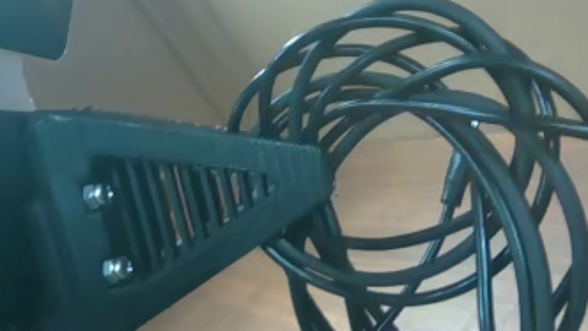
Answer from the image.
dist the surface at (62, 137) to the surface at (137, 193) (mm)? Close to 24 millimetres.
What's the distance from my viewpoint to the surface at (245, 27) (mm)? Roughly 1063 millimetres.
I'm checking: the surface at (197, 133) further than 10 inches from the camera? no
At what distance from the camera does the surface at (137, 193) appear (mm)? 158 millimetres or so.
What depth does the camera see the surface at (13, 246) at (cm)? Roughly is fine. About 15 centimetres.
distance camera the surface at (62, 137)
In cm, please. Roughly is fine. Its depth is about 15 centimetres.
